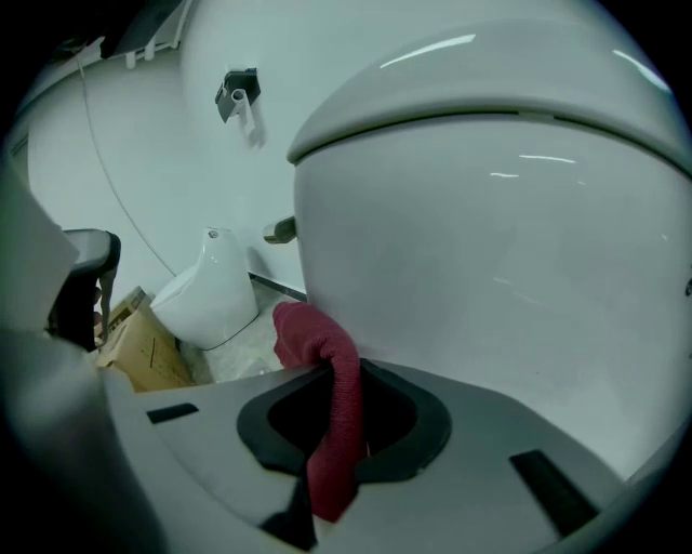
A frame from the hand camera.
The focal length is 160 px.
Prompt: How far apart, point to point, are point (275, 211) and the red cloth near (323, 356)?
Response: 28.8in

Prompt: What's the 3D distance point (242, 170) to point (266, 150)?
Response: 10.7in

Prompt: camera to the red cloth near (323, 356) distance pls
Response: 3.7in

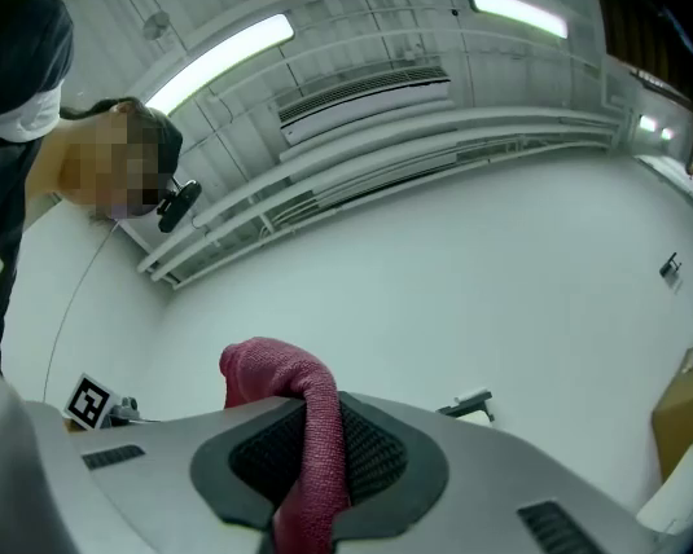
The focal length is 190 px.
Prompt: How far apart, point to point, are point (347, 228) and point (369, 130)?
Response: 27.6in

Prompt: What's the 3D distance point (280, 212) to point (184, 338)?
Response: 51.2in

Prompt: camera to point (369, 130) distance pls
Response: 46.6in

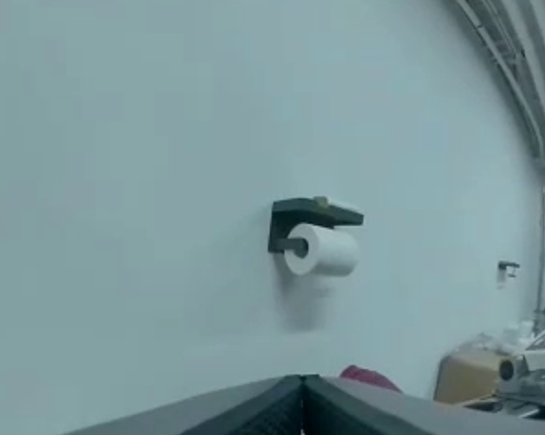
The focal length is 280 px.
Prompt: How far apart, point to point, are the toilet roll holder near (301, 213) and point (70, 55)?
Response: 17.7in

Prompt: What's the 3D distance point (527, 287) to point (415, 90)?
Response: 106.6in

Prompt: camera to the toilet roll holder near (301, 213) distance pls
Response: 18.7in

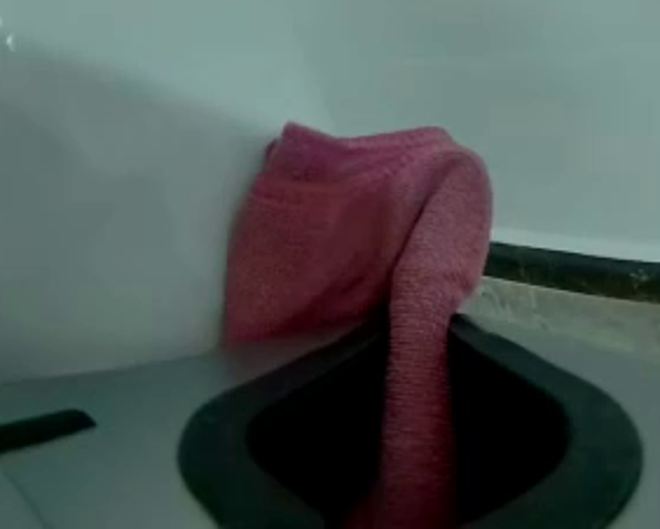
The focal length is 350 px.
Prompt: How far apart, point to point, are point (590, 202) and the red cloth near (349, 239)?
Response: 10.5in

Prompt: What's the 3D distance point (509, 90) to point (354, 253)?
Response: 7.9in

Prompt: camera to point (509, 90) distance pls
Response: 8.5in

